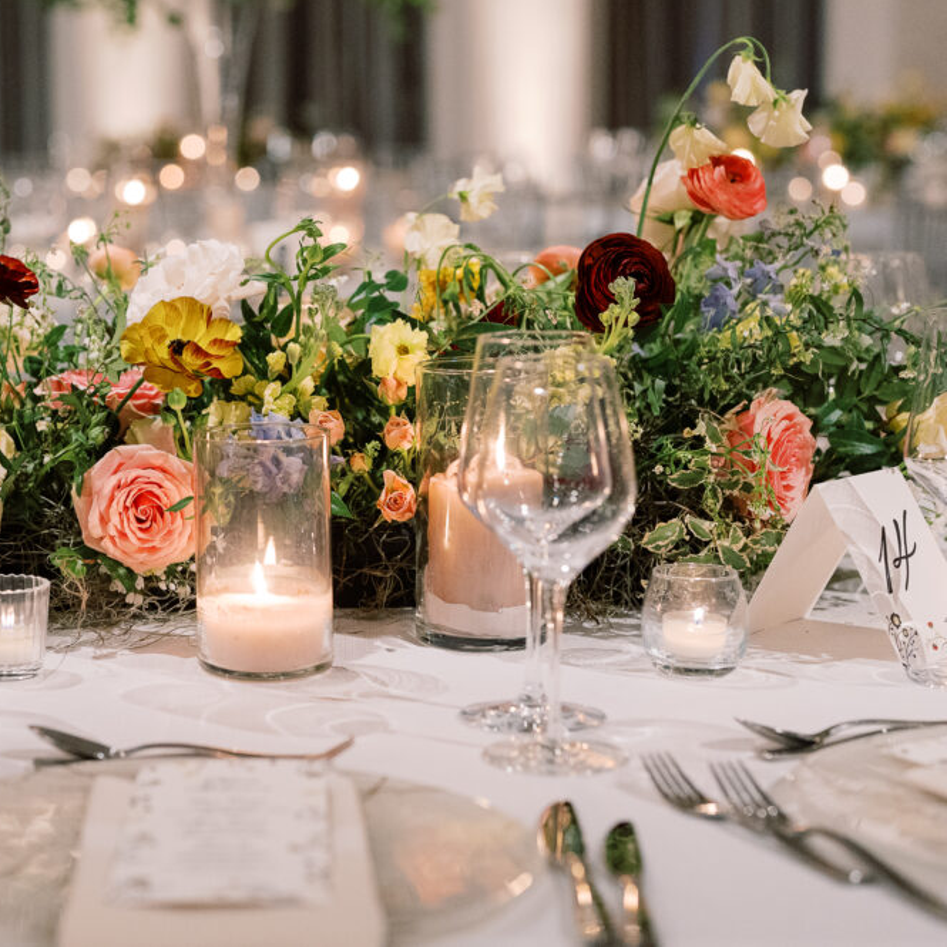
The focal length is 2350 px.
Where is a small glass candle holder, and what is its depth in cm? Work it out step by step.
Pixel: (264, 548)
Edges: (261, 423), (267, 678)
Span in the image = √((267 − 261)² + (678 − 423)²) = 255 px
True span ≈ 15.5 cm
Depth = focal length × true span / span in the image = 2350 × 15.5 / 255 = 142.8 cm
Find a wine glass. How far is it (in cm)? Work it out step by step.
Pixel: (550, 507)
Edges: (547, 352), (554, 772)
Span in the image = √((554 − 547)² + (772 − 352)²) = 420 px
True span ≈ 22.4 cm
Depth = focal length × true span / span in the image = 2350 × 22.4 / 420 = 125.3 cm
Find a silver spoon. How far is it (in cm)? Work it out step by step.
Pixel: (111, 754)
Edges: (30, 726), (353, 742)
Span in the image = √((353 − 30)² + (742 − 726)²) = 323 px
True span ≈ 17.5 cm
Depth = focal length × true span / span in the image = 2350 × 17.5 / 323 = 127.3 cm
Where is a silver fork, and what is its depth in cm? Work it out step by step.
Pixel: (718, 813)
Edges: (642, 758), (867, 880)
Span in the image = √((867 − 642)² + (880 − 758)²) = 256 px
True span ≈ 13.2 cm
Depth = focal length × true span / span in the image = 2350 × 13.2 / 256 = 121.2 cm
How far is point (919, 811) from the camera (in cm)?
116.4
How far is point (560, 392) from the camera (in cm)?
124.3
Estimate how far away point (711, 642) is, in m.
1.43
